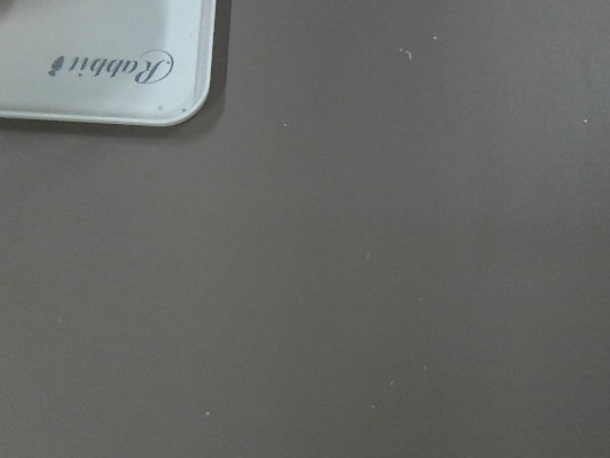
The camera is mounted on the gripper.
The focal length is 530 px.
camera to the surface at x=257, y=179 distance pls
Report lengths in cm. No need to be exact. About 37 cm
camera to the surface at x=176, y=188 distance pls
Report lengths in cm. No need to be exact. About 37 cm
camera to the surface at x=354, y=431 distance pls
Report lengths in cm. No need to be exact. About 35 cm
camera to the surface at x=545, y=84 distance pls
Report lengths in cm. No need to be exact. About 39 cm
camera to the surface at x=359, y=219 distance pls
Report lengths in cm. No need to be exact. About 37 cm
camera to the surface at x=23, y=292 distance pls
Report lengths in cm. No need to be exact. About 35 cm
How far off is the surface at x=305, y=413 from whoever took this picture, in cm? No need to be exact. About 35 cm
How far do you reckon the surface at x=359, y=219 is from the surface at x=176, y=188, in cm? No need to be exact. About 13 cm
